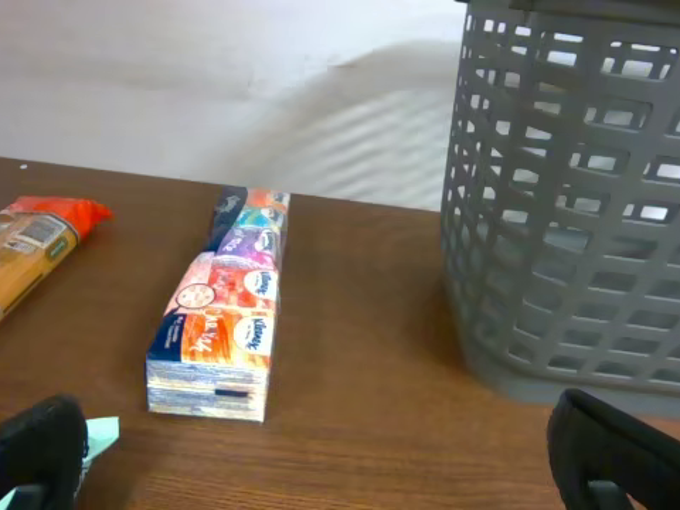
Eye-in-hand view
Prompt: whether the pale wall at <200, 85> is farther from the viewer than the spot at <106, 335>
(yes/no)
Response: Yes.

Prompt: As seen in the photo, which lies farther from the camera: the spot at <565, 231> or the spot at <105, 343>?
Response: spot at <105, 343>

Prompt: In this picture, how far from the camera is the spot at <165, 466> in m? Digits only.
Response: 0.260

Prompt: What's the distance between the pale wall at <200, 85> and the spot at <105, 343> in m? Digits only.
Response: 0.349

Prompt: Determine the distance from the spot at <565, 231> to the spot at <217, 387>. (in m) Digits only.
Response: 0.224

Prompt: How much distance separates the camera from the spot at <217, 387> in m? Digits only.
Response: 0.277

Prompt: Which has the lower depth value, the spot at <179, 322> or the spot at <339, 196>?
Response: spot at <179, 322>

